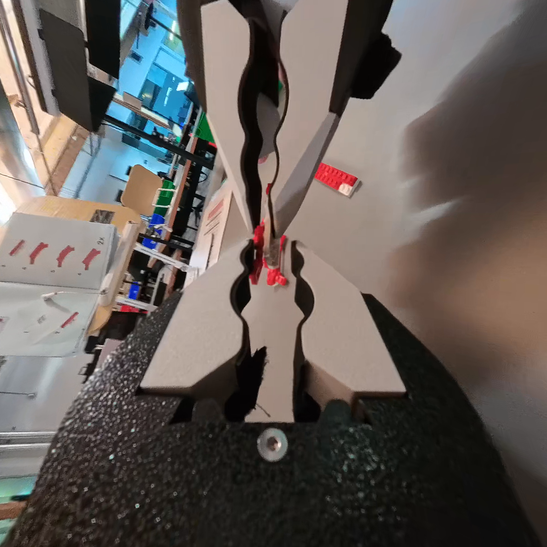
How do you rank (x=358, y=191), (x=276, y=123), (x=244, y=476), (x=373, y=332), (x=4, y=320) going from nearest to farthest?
(x=244, y=476) < (x=373, y=332) < (x=276, y=123) < (x=358, y=191) < (x=4, y=320)

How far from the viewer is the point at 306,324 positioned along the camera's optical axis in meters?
0.082

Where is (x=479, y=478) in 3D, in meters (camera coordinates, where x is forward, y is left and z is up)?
(0.050, -0.040, -0.039)

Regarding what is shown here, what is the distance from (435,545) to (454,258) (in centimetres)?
12.7

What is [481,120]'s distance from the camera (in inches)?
5.56

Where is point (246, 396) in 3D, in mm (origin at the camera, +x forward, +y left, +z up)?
(256, 27, -122)

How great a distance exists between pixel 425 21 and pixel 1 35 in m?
5.359

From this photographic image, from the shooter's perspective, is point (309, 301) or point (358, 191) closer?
point (309, 301)

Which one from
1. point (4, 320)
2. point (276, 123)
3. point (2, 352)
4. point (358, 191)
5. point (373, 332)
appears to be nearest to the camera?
point (373, 332)

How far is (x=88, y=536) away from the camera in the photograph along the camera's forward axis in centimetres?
4.0

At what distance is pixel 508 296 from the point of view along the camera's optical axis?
0.367 ft

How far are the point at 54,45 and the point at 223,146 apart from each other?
0.626m

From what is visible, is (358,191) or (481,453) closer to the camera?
(481,453)

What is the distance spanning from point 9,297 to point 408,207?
1.913 ft

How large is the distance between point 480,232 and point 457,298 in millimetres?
35

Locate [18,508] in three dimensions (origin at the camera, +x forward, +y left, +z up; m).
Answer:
(4.468, 4.477, -4.103)

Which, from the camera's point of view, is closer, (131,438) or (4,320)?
(131,438)

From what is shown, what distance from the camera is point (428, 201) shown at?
0.155 metres

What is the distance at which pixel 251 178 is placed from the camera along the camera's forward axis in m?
0.132

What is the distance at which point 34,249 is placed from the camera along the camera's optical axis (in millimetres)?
440

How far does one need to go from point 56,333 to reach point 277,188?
463 mm

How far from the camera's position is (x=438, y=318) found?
0.133m

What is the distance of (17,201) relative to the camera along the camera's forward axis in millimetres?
4088
